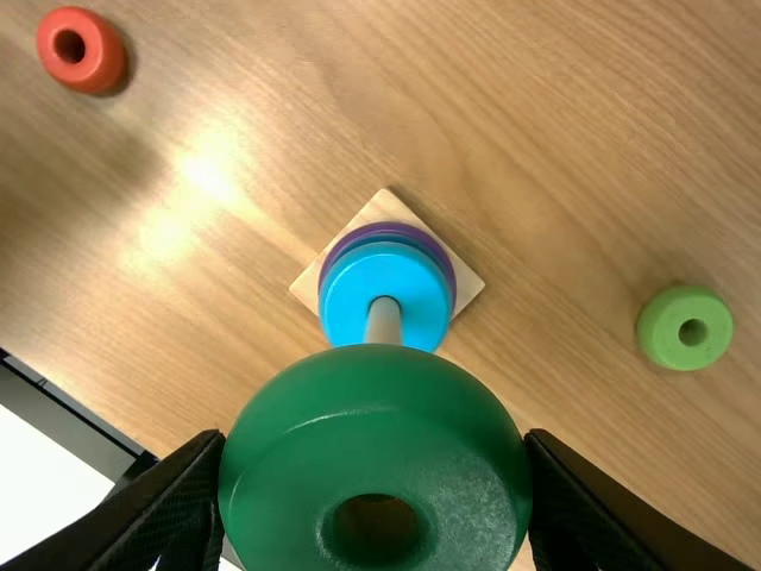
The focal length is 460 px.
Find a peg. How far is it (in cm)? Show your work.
Position in the image: (383, 322)
Edge pixels: (368, 320), (401, 320)
Span in pixels = 401 - 368 = 33 px
Real span ≈ 1.3 cm
Distance = focal length × real span / span in pixels = 460 × 1.3 / 33 = 18.1 cm
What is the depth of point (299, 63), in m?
0.266
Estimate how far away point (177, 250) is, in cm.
29.1
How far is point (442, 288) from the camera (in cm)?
21.4
